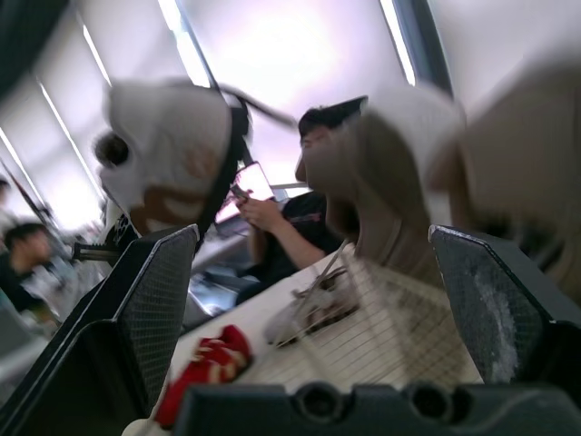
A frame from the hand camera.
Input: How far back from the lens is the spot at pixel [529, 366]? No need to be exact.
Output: 6 centimetres
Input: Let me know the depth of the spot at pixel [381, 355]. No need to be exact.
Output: 47 centimetres
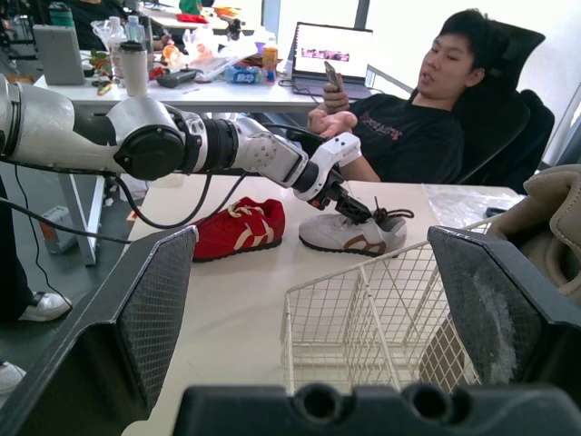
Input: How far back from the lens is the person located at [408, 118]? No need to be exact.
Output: 100 centimetres
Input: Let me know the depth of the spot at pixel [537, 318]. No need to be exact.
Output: 6 centimetres
